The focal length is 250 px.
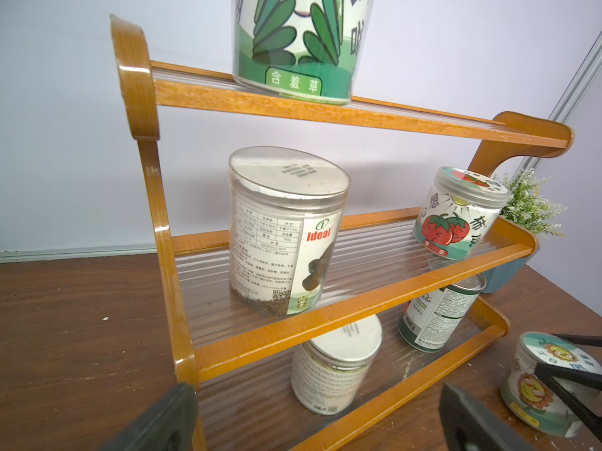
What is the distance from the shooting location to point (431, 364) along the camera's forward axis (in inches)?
12.96

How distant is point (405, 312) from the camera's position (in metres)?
0.367

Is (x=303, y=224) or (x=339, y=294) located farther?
(x=339, y=294)

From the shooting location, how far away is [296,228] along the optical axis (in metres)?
0.161

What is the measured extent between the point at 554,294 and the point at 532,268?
6.61 inches

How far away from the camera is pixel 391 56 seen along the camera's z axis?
0.467m

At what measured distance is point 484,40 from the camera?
51.3cm

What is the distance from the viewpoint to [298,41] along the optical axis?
139 mm

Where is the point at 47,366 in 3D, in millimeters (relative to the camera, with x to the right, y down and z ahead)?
(-291, 152, 297)

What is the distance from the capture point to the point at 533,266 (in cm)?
69.6

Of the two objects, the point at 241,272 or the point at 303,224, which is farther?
the point at 241,272

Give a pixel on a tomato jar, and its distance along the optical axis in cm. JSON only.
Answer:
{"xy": [457, 218], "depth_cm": 28.6}

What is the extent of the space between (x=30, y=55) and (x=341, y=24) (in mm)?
400

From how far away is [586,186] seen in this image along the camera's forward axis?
603 millimetres

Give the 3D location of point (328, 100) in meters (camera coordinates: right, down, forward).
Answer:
(0.017, -0.070, 0.157)

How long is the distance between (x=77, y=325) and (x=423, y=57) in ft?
2.263

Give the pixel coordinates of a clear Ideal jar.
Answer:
(285, 230)

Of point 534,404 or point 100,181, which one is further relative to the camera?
point 100,181

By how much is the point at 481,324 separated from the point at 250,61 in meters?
0.501
